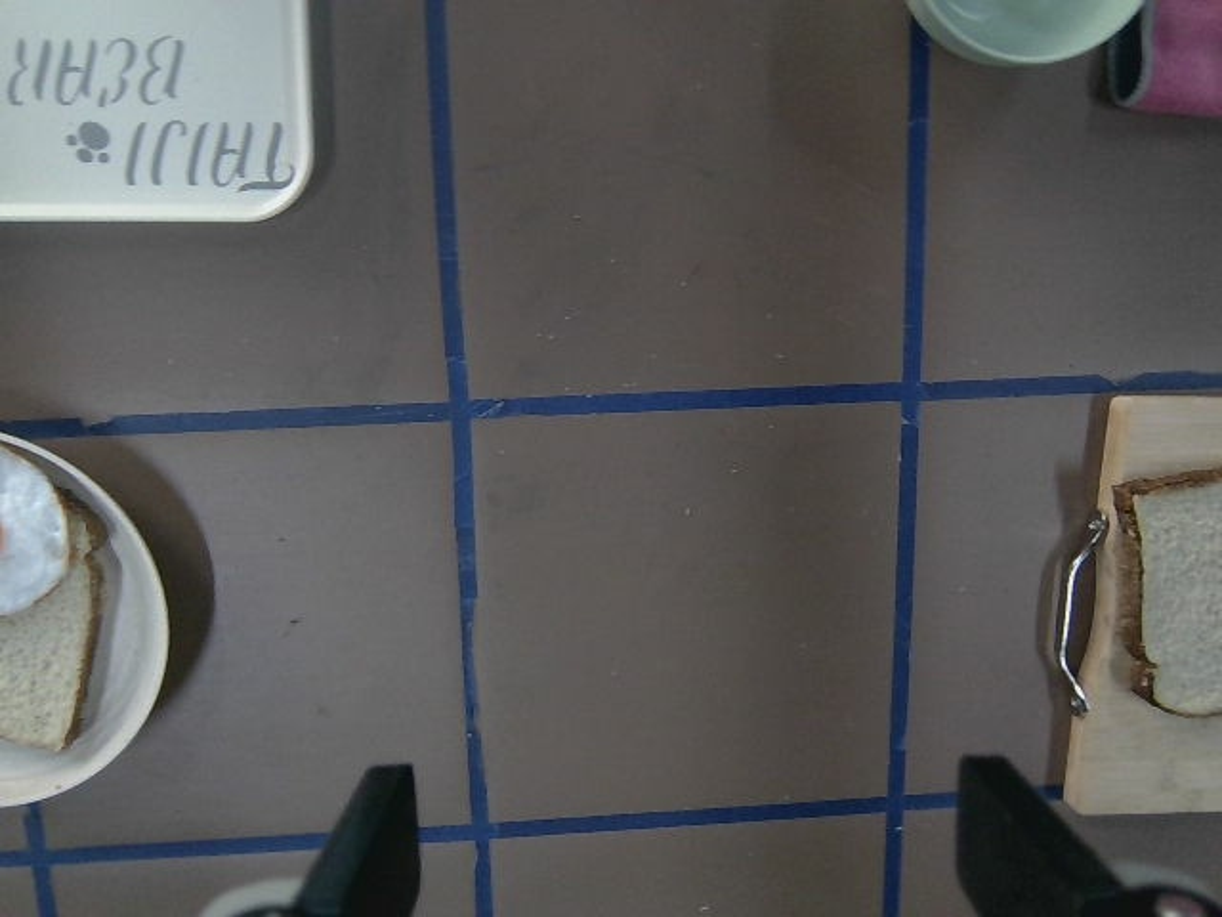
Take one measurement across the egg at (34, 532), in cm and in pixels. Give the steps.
Real size ≈ 6.8 cm
Opposite edges: (34, 467), (34, 602)
Apparent size = 602 - 467 = 135 px
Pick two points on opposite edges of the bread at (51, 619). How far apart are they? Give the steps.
Real size ≈ 4.1 cm
Opposite edges: (17, 612), (98, 629)
Apparent size = sqrt((98 - 17)^2 + (629 - 612)^2) = 83 px
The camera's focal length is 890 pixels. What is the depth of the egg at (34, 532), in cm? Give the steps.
Distance from the camera = focal length * real size / apparent size = 890 * 6.8 / 135 = 44.8 cm
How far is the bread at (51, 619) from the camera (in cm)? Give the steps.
Distance from the camera = focal length * real size / apparent size = 890 * 4.1 / 83 = 44.0 cm
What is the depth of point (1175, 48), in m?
0.425
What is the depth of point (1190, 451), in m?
0.477
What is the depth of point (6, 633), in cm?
45.1
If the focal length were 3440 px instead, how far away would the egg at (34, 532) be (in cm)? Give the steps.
Distance from the camera = focal length * real size / apparent size = 3440 * 6.8 / 135 = 173.3 cm
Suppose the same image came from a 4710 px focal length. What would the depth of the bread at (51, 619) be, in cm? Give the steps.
Distance from the camera = focal length * real size / apparent size = 4710 * 4.1 / 83 = 232.7 cm
